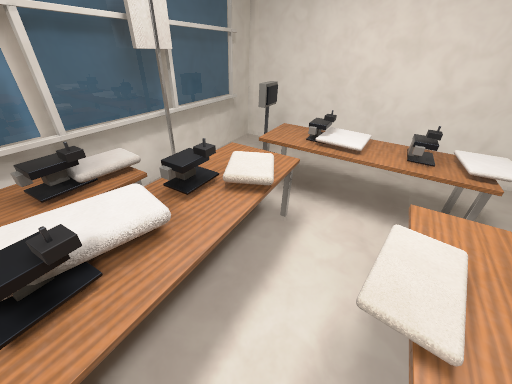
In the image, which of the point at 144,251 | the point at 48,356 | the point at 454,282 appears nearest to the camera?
the point at 48,356

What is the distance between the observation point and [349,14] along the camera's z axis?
3.667m

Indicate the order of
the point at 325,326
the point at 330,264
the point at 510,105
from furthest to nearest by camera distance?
the point at 510,105, the point at 330,264, the point at 325,326

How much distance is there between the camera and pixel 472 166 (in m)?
2.283

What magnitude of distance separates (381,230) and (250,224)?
1537mm

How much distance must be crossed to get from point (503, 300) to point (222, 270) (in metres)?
1.839

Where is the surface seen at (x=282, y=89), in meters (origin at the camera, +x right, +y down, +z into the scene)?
(0.534, -2.066, 4.706)

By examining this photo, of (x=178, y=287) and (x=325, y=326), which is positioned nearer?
(x=325, y=326)

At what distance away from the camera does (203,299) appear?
1911 millimetres

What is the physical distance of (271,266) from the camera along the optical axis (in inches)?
87.61

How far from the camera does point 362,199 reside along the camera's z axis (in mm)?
3292

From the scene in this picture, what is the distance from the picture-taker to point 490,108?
336.4 centimetres

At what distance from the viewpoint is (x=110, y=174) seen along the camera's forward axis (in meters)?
2.107

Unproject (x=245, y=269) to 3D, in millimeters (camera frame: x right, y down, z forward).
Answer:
(-98, 725, 2183)

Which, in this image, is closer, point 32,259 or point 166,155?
point 32,259

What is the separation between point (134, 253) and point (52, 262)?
0.418 m

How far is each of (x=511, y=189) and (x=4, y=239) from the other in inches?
228.10

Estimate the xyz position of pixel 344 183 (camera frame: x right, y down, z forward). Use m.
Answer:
(1.390, -0.133, 3.667)

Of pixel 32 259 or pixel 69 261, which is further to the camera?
pixel 69 261

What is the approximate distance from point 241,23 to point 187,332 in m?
4.814

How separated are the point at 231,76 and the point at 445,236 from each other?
3.985 meters

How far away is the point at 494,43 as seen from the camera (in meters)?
3.074

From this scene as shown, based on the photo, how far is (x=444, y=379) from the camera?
0.844 m
